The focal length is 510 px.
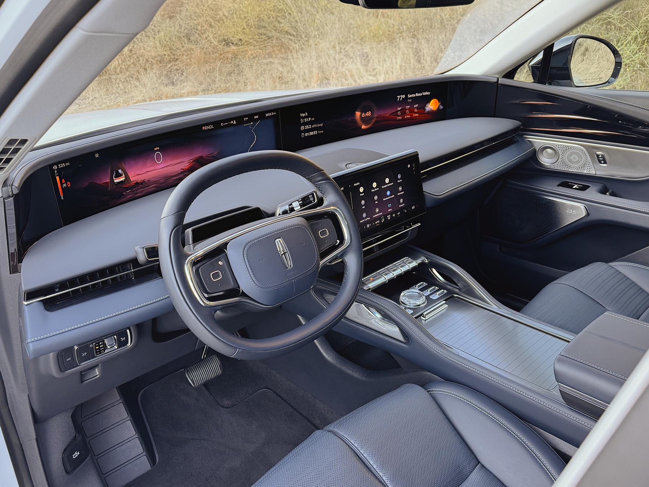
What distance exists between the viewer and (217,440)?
6.65 feet

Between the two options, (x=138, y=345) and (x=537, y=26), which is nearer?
(x=138, y=345)

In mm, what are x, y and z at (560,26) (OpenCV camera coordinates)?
(1069, -985, 2356)

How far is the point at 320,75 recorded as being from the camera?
8.54ft

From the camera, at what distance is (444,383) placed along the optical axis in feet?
4.47

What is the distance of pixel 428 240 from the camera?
2404mm

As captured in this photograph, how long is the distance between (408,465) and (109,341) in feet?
2.91

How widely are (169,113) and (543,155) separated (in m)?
1.78

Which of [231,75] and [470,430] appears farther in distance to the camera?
[231,75]

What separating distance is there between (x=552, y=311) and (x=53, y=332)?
1.54 metres

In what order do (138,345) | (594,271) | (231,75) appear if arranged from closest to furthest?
(138,345) → (594,271) → (231,75)

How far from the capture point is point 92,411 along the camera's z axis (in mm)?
1898

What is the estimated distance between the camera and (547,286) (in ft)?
6.49

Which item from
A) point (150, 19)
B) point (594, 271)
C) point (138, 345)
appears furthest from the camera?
point (594, 271)

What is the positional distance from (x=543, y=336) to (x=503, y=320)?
0.13m

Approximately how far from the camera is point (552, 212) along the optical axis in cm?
242

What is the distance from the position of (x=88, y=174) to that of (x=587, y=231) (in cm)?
208

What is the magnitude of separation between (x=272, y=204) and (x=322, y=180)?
9.4 inches

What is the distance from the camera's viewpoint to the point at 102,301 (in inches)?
50.2

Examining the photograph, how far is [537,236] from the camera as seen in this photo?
2.49 metres

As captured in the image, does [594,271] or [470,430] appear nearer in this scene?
[470,430]

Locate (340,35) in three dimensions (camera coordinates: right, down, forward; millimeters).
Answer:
(93, -1193, 2941)

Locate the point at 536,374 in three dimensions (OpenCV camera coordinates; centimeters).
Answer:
(57, 35, 139)
